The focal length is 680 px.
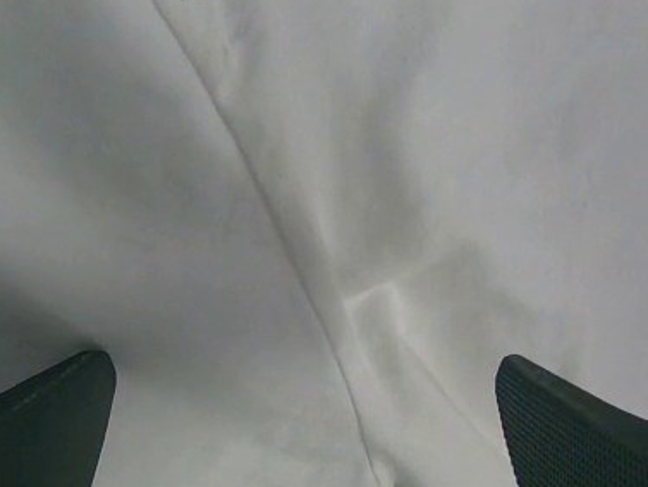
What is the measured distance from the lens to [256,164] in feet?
0.505

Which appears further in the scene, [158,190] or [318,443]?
[318,443]

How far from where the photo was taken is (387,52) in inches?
6.42

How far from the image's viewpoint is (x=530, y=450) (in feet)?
0.410

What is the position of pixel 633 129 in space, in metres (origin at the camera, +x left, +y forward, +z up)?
(-0.104, 0.232, 0.038)

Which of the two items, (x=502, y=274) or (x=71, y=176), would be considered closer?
(x=71, y=176)

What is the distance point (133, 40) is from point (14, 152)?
31mm

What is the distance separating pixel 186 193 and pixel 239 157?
0.014 metres

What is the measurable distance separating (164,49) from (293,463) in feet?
0.409

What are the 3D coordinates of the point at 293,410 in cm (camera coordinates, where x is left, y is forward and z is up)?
(0.9, 19.0, -4.8)

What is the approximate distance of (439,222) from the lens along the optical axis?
7.69 inches

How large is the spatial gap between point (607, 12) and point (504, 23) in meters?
0.043

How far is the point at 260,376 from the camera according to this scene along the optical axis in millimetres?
178

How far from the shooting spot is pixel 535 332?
0.804 ft

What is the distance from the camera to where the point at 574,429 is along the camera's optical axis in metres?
0.105

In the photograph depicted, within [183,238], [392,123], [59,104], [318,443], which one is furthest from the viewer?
[318,443]

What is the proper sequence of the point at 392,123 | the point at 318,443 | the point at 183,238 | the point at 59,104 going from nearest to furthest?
the point at 59,104 → the point at 183,238 → the point at 392,123 → the point at 318,443

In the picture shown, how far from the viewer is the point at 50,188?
13.0 centimetres

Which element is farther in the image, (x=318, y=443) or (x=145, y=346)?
(x=318, y=443)

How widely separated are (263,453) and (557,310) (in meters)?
0.123

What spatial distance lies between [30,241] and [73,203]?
0.037ft

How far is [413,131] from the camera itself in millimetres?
177

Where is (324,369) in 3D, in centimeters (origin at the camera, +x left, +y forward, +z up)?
(0.0, 19.1, -3.6)
